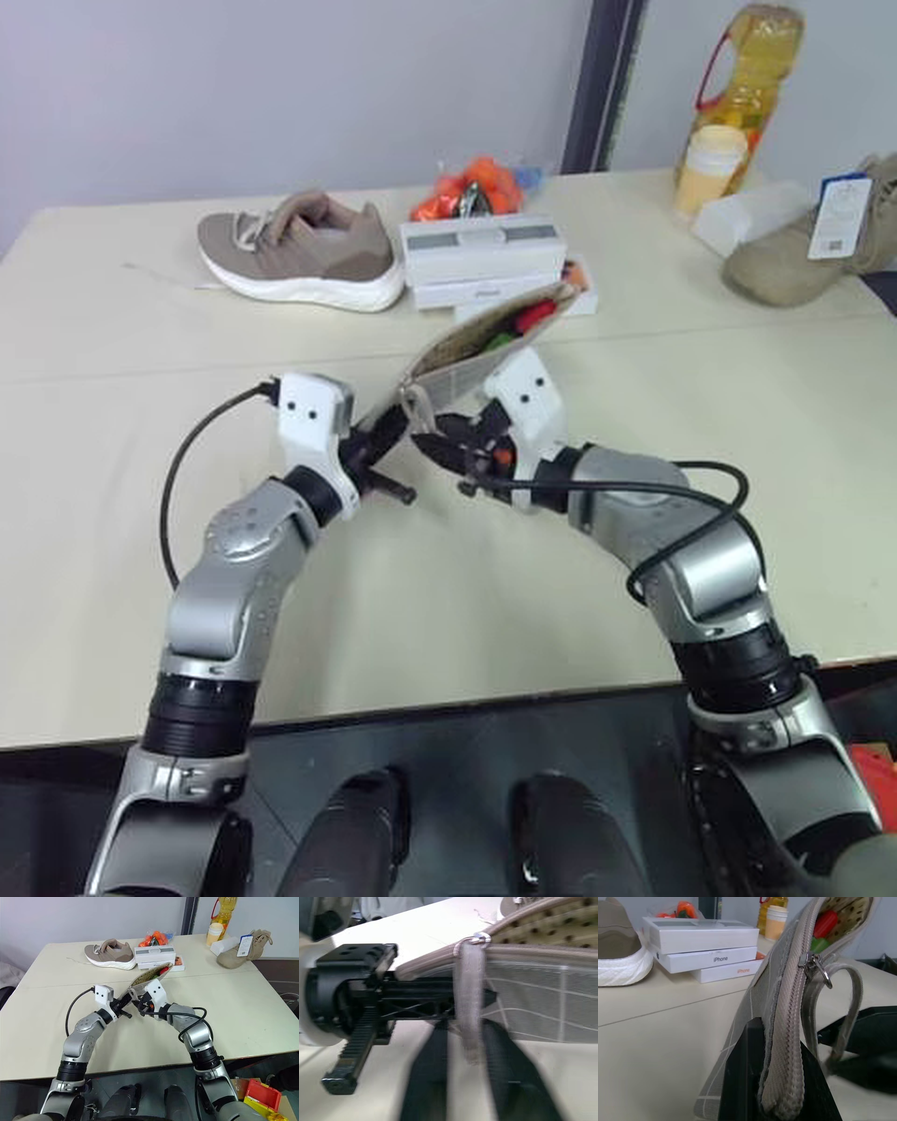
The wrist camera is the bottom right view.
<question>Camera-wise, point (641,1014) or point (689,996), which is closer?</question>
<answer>point (641,1014)</answer>
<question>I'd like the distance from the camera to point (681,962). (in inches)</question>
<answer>10.9</answer>
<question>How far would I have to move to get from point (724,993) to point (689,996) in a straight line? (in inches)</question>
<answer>2.2</answer>
